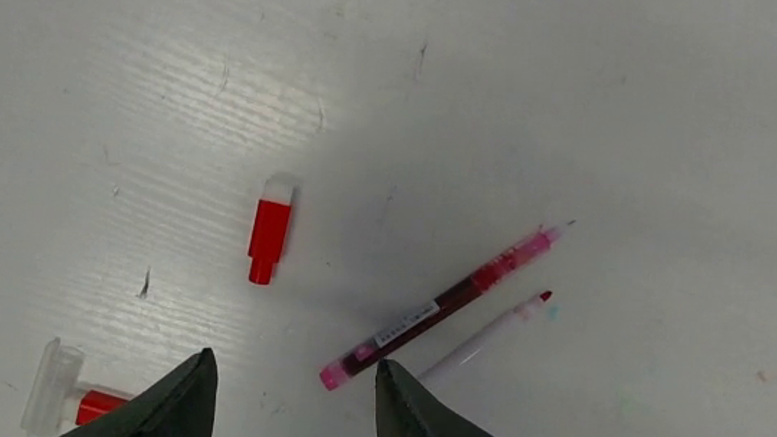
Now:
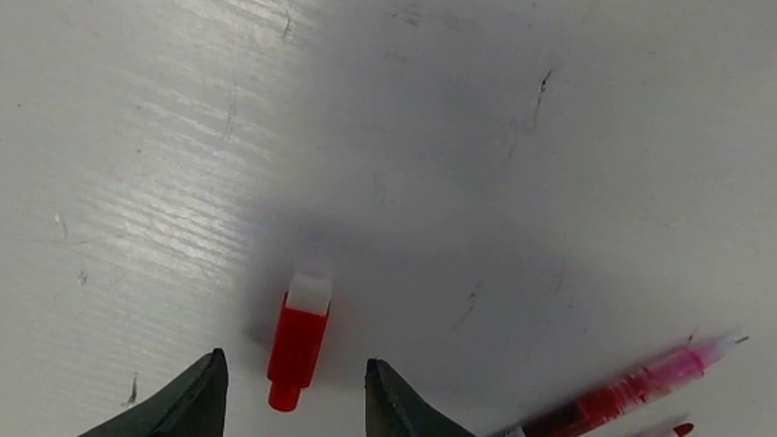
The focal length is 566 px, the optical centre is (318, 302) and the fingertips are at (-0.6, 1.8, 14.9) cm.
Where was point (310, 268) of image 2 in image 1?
[278, 173]
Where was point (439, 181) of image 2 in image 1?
[362, 115]
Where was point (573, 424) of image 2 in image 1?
[468, 289]
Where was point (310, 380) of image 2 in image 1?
[279, 256]
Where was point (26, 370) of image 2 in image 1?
[65, 269]
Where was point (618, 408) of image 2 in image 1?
[497, 276]
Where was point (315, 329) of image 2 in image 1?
[283, 216]
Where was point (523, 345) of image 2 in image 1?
[428, 234]
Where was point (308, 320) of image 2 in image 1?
[277, 209]
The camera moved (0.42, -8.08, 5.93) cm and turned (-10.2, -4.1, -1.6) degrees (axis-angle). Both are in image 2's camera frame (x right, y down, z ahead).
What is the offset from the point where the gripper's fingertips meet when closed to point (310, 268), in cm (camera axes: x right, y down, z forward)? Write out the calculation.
In image 1: (278, 173)
Lens distortion: small
With the camera's turn undone = (278, 173) rotated by (10.2, 4.1, 1.6) degrees = (323, 61)
Disparity in y = 61 - 268 = -207 px
Pixels from centre = 61 - 302 = -241 px
Depth = (focal length * move down - pixels from centre * move ahead) / disparity = (566 * (-8.08) - (-241) * 5.93) / (-207) = (-4573.28 - (-1429.13)) / (-207) = -3144.15 / (-207) = 15.2 cm
Right of the camera = (x - centre x) * depth / focal length = (310 - 318) * 15.2 / 566 = -0.2 cm
Down from the camera = (y - centre y) * depth / focal length = (268 - 302) * 15.2 / 566 = -0.9 cm
From the fingertips = (right, down, depth) - fingertips = (-0.2, -0.9, 15.2) - (-0.6, 1.8, 14.9) = (0.4, -2.7, 0.3) cm
If I closed now, would that point be between the fingertips? no
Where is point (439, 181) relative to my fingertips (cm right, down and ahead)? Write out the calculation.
In image 1: (362, 115)
Lens distortion: small
With the camera's turn undone = (362, 115) rotated by (10.2, 4.1, 1.6) degrees = (416, -5)
Disparity in y = -5 - 181 = -186 px
Pixels from centre = -5 - 302 = -307 px
Depth = (focal length * move down - pixels from centre * move ahead) / disparity = (566 * (-8.08) - (-307) * 5.93) / (-186) = (-4573.28 - (-1820.51)) / (-186) = -2752.77 / (-186) = 14.8 cm
Right of the camera = (x - centre x) * depth / focal length = (439 - 318) * 14.8 / 566 = 3.2 cm
Down from the camera = (y - centre y) * depth / focal length = (181 - 302) * 14.8 / 566 = -3.2 cm
From the fingertips = (right, down, depth) - fingertips = (3.2, -3.2, 14.8) - (-0.6, 1.8, 14.9) = (3.8, -5.0, -0.1) cm
If I closed now, would that point be between the fingertips? no
